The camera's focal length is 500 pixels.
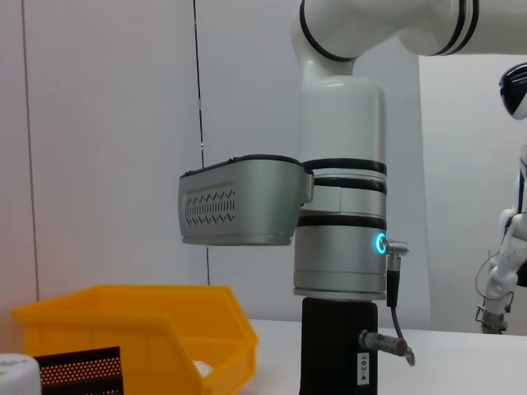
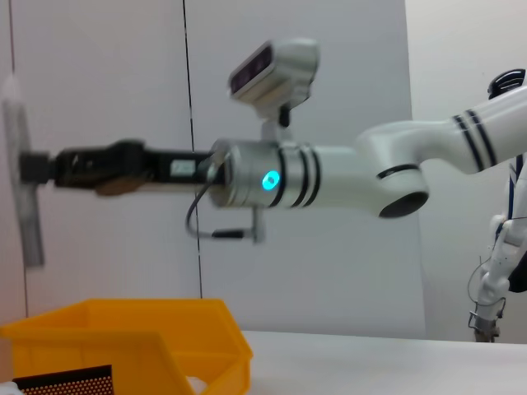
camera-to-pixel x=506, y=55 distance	2.255 metres.
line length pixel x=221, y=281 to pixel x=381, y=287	0.290 metres.
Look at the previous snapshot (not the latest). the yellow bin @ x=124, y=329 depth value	0.471 metres.
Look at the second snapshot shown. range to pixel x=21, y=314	0.581 metres.
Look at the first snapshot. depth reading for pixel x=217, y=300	0.577 metres.
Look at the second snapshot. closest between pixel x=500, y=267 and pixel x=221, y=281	Pixel x=221, y=281.
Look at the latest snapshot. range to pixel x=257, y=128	0.916 metres.
